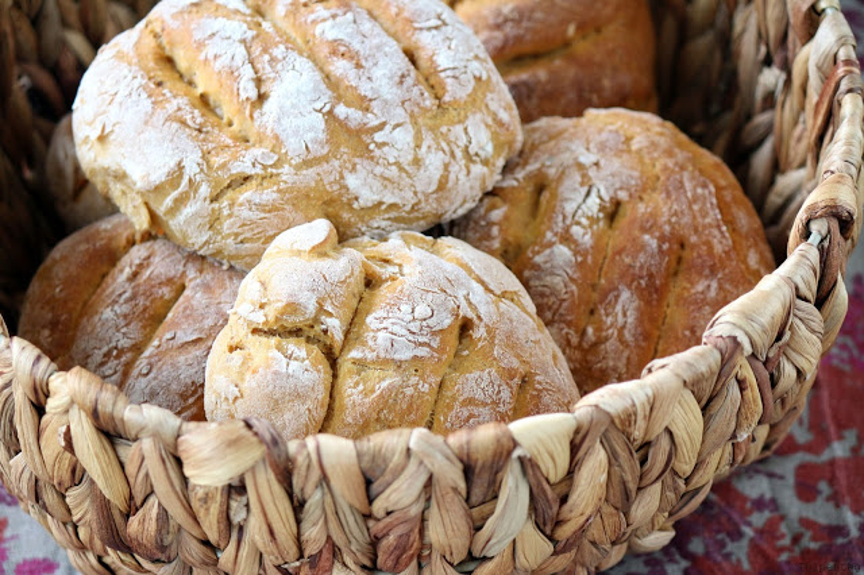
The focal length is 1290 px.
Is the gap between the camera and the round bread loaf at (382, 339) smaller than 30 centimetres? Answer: no
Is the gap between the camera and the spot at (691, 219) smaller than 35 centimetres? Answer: no
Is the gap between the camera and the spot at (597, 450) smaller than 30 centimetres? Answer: no
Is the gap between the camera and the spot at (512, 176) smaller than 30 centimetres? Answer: no
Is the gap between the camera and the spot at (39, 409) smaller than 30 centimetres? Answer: no
